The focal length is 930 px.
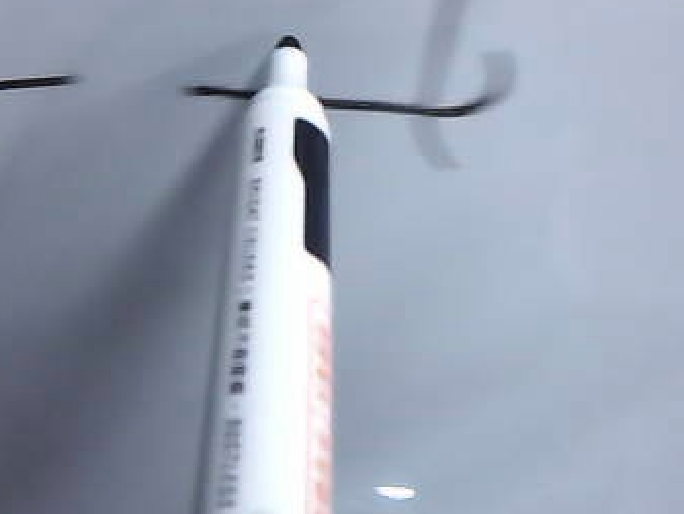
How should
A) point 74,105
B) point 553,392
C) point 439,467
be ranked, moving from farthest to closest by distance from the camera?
point 439,467 > point 553,392 > point 74,105

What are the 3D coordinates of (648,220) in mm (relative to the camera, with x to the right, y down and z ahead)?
(61, -7, 184)

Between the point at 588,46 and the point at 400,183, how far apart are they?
0.049 meters

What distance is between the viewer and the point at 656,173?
176mm

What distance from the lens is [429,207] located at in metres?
0.195

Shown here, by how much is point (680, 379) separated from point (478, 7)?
0.102m

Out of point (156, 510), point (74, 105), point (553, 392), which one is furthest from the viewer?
point (156, 510)

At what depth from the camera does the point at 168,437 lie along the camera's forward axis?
279mm

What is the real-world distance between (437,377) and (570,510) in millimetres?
60

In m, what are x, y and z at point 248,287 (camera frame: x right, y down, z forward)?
(-0.012, 0.004, 0.118)

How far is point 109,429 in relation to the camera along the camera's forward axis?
0.928 ft

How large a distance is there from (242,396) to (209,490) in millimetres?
12

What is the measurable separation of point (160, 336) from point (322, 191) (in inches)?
4.87

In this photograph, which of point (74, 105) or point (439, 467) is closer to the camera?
point (74, 105)

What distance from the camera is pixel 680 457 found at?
0.752 ft

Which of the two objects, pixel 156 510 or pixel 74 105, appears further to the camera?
pixel 156 510

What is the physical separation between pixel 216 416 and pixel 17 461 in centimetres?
22.9

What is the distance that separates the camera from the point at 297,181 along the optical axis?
0.436ft

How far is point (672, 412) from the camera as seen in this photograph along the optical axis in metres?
0.219

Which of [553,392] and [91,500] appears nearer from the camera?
[553,392]

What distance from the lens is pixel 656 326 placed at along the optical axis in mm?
202

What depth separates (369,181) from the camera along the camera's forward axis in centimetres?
19.4

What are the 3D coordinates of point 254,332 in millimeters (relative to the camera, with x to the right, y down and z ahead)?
(-10, 9, 112)
